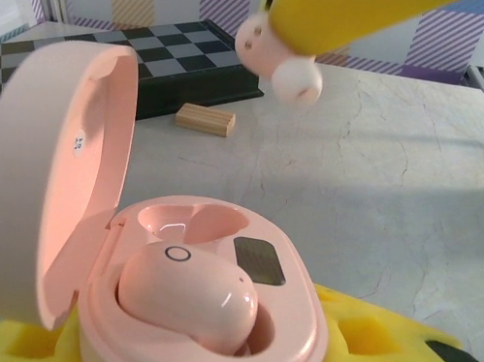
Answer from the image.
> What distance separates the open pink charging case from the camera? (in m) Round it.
0.05 m, roughly.
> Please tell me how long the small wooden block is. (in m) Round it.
Looks like 0.06 m.
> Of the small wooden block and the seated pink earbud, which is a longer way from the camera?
The small wooden block lies farther out.
